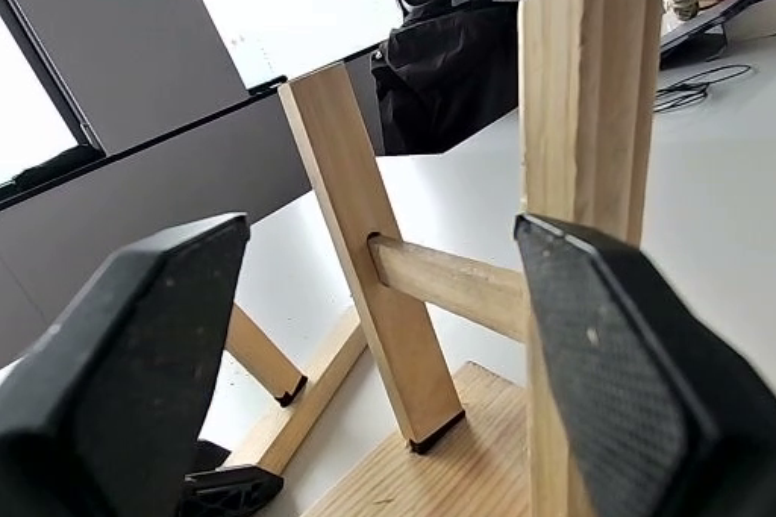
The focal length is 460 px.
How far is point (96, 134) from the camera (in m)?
1.274
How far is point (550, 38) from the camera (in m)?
0.114
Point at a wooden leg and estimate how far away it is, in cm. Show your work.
Location: (320, 99)
Opposite edges: (311, 77), (435, 438)
Span in the image = √((435 − 311)² + (438 − 77)²) = 382 px
Real span ≈ 21.4 cm
Depth = focal length × real span / span in the image = 460 × 21.4 / 382 = 25.8 cm
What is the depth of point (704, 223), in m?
0.381
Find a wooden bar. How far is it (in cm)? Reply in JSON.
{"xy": [478, 291], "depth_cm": 19.3}
